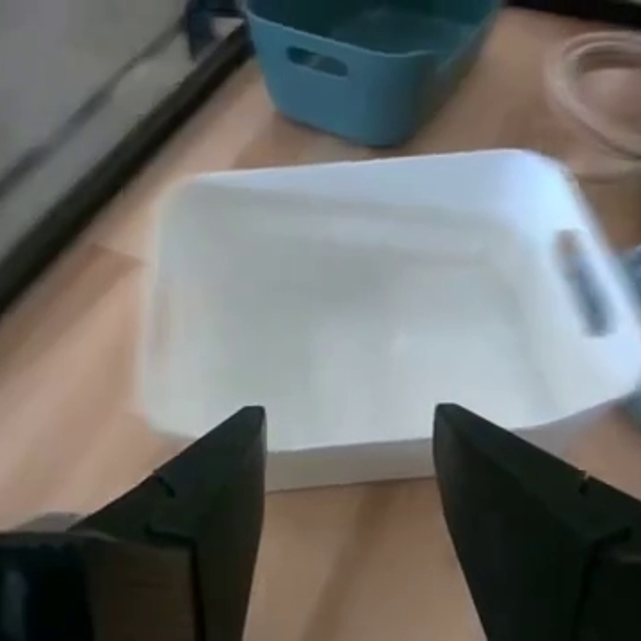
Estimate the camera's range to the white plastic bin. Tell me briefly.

That's 32.9 cm.

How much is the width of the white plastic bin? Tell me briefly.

I'd say 19.6 cm.

